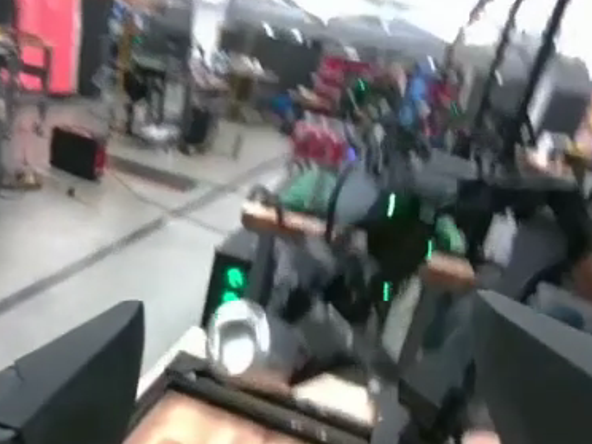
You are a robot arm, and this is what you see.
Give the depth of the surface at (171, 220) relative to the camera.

Estimated at 380.8 cm.

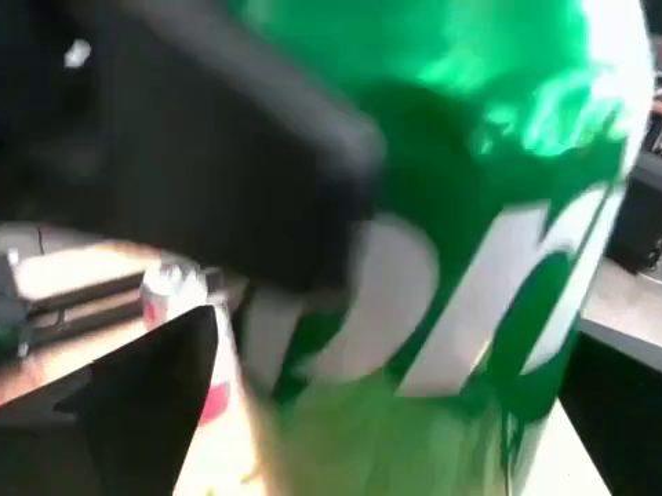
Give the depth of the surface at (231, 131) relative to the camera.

Estimated at 5.1 cm.

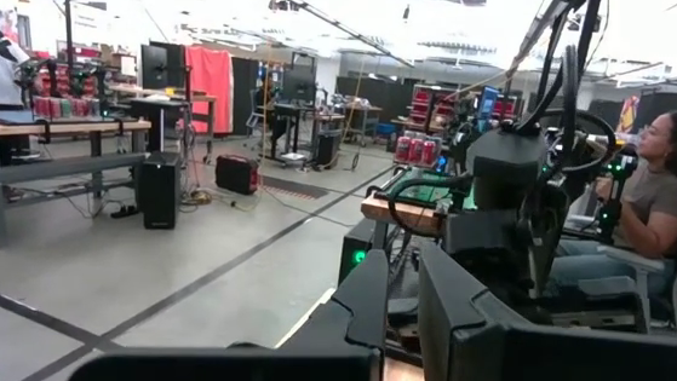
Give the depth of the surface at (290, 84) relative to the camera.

Estimated at 563.3 cm.

